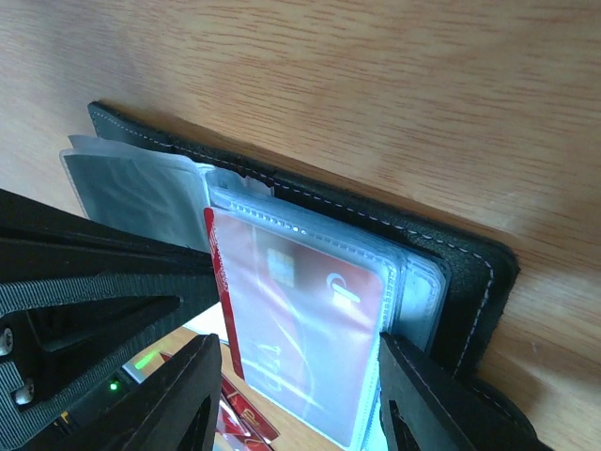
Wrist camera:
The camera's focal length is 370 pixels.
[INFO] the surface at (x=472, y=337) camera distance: 8.0cm
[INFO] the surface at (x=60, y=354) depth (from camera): 12.3cm
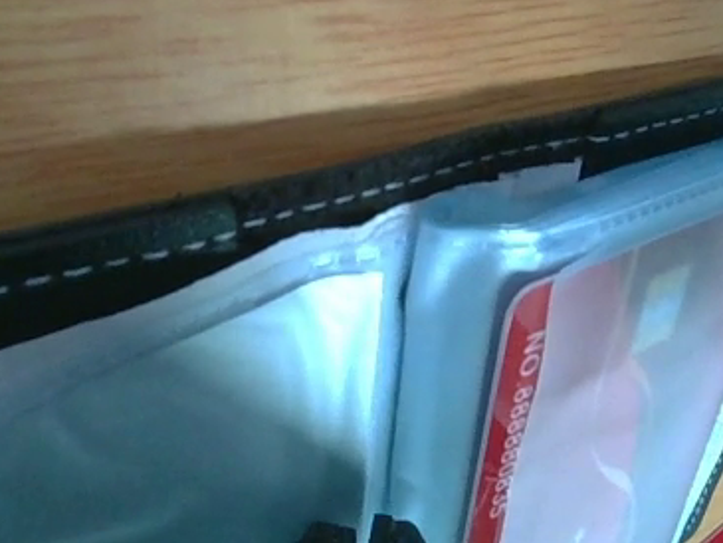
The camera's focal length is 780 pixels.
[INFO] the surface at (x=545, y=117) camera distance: 8.3cm
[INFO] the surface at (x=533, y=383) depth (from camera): 8.4cm
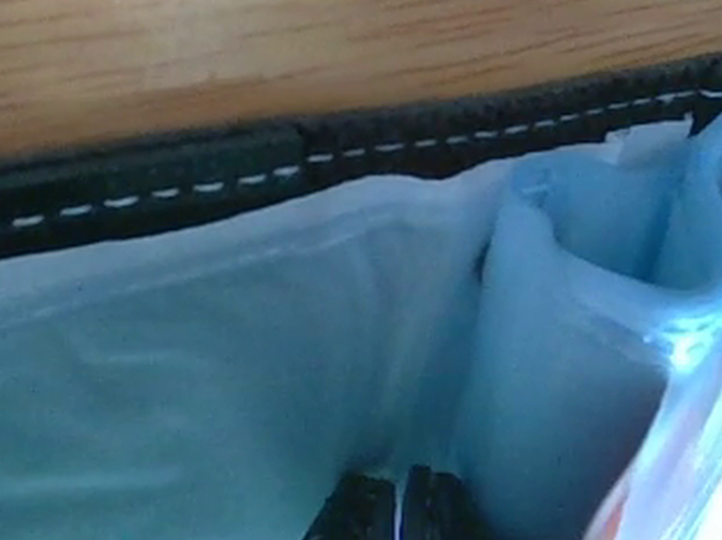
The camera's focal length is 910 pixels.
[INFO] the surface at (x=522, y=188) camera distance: 7.5cm
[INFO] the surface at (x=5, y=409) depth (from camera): 6.5cm
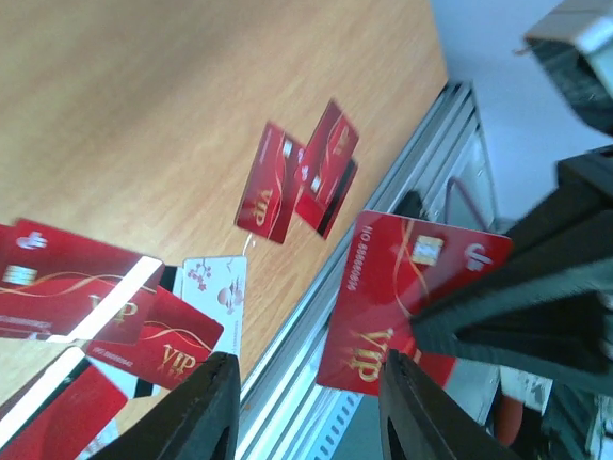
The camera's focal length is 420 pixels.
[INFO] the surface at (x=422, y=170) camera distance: 51.2cm
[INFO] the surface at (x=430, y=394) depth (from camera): 7.2cm
